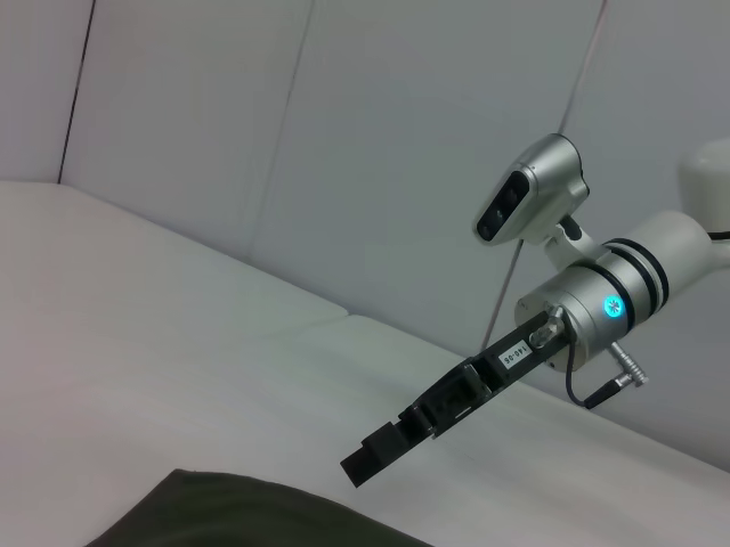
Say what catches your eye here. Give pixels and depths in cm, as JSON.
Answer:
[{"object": "shirt", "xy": [228, 513], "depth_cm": 43.1}]

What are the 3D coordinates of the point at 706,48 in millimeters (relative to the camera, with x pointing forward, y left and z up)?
(770, -383, 254)

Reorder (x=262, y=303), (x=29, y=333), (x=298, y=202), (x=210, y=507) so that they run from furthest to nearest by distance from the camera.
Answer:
(x=298, y=202) → (x=262, y=303) → (x=29, y=333) → (x=210, y=507)

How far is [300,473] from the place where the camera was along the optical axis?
501 mm

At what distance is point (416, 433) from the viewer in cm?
42.5

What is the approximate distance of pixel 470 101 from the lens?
0.888 metres

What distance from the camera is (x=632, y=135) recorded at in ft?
2.655

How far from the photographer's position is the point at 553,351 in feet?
1.464

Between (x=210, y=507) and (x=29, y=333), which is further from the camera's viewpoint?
(x=29, y=333)

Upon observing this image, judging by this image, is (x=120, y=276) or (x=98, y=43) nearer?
(x=120, y=276)

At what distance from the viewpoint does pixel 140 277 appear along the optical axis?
0.829 metres

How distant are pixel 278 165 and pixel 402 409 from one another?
1.569ft

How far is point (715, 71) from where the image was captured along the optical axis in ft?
2.520

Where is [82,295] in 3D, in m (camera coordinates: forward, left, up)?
(0.719, 0.282, -0.018)

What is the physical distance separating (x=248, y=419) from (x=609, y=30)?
23.96 inches

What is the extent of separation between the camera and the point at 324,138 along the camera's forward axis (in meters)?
0.982

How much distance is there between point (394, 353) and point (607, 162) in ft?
1.110

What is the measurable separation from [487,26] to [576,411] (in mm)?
484
